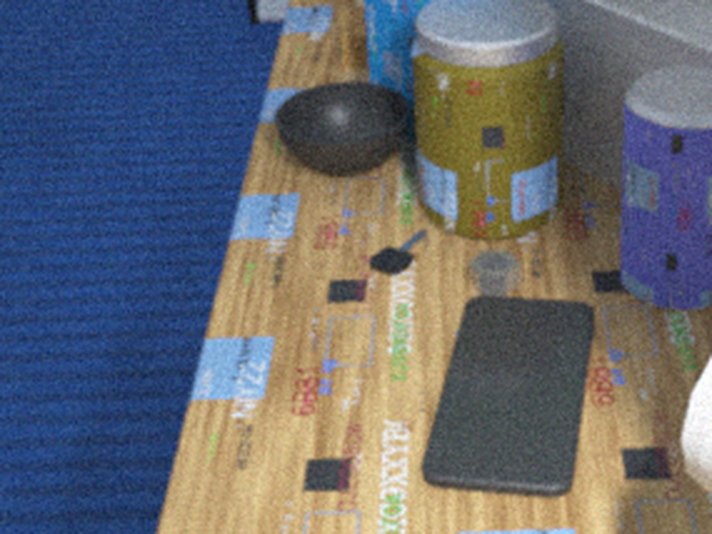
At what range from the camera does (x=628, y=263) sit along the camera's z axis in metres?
0.746

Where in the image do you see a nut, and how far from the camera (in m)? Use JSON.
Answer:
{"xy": [495, 273], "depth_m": 0.764}

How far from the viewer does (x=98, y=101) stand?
2.463 meters

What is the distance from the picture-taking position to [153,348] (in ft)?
6.032

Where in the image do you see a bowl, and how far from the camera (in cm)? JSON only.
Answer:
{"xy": [343, 123], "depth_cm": 92.7}

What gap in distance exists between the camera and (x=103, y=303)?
1.935m

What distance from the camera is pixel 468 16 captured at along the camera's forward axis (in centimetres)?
77.5

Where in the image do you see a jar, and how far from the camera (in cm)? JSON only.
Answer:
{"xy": [490, 113], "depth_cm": 76.1}

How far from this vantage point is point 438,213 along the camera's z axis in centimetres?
81.7

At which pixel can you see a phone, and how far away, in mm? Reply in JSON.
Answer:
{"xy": [513, 398], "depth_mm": 682}

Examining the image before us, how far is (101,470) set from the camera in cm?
164.8
